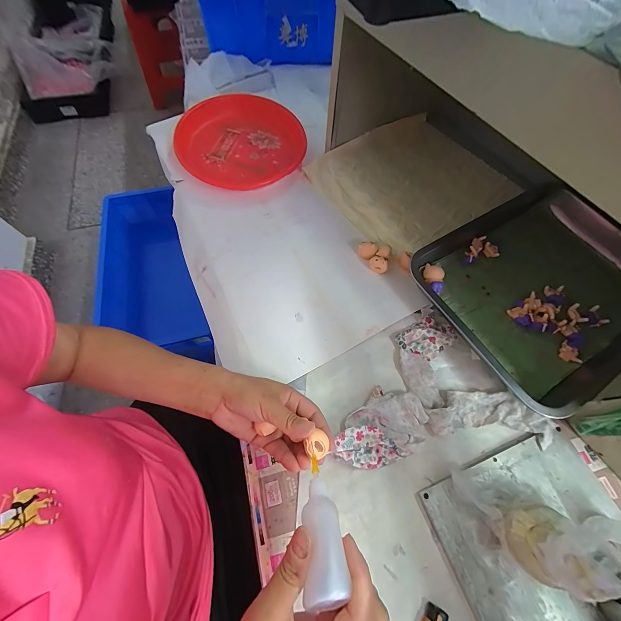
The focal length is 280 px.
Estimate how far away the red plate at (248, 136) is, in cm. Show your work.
Endpoints: (172, 142), (307, 142)
Physical span ≈ 25.9 cm
Span in pixels = 307 − 172 = 135 px
Distance from the camera = focal length × physical span ÷ span in pixels = 280 × 25.9 ÷ 135 = 53.7 cm
